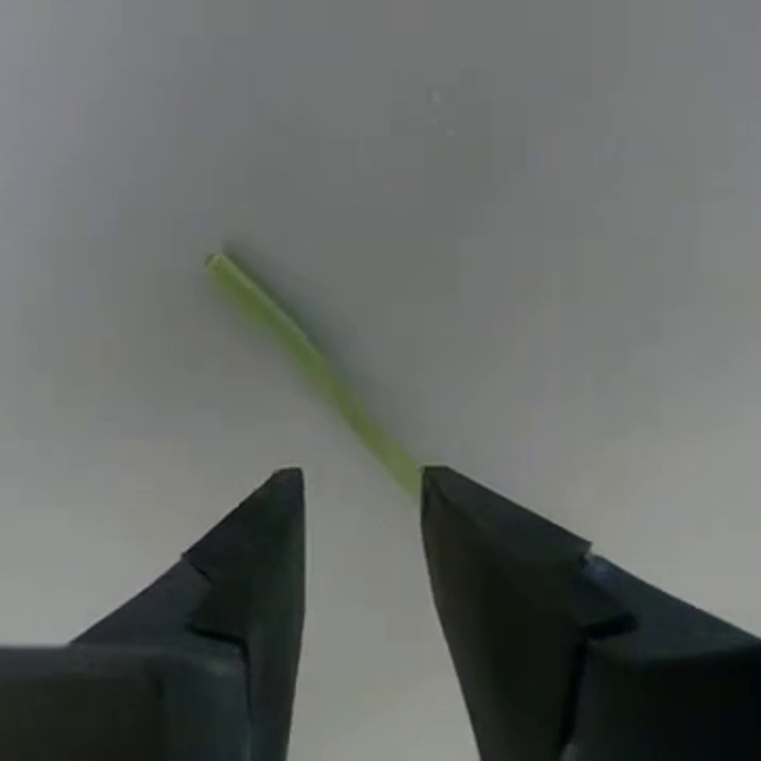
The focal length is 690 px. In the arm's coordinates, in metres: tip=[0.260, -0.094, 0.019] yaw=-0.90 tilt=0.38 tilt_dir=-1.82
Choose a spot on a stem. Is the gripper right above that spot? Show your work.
Stem: at (290, 347)
Where the gripper would land: (317, 409)
Gap right in the image ≈ -0.005 m
Gap up in the image ≈ 0.014 m
Image right, in the arm's axes = (cos(yaw), sin(yaw)) = (cos(-0.90), sin(-0.90)) = (0.622, -0.783)
Image up, in the arm's axes = (-sin(yaw), cos(yaw)) = (0.783, 0.622)
Move = gap right × image right + gap up × image up = -0.005 × (0.622, -0.783) + 0.014 × (0.783, 0.622) = (0.008, 0.013) m
New position = tip + move = (0.260, -0.094) + (0.008, 0.013) = (0.268, -0.081) m
Distance to move = √(0.008² + 0.013²) = 0.015 m
Lined up (within 0.02 m)? 0.015 < 0.02, so yes
